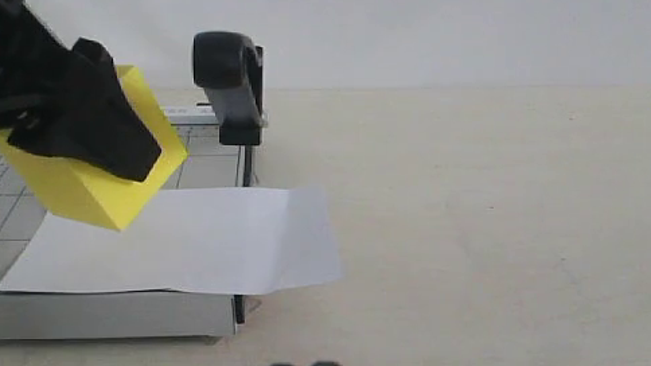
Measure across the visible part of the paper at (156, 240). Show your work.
True size: about 18.0 cm
Opposite edges: (32, 240), (334, 240)
Size in pixels = 334 - 32 = 302 px
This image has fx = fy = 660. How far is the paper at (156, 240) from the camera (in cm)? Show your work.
Depth = focal length * true size / size in pixels = 660 * 18.0 / 302 = 39.3 cm
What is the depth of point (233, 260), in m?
0.382
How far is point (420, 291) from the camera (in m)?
0.419
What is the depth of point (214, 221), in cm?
41.2
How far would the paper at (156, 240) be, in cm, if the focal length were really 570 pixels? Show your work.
Depth = focal length * true size / size in pixels = 570 * 18.0 / 302 = 34.0 cm
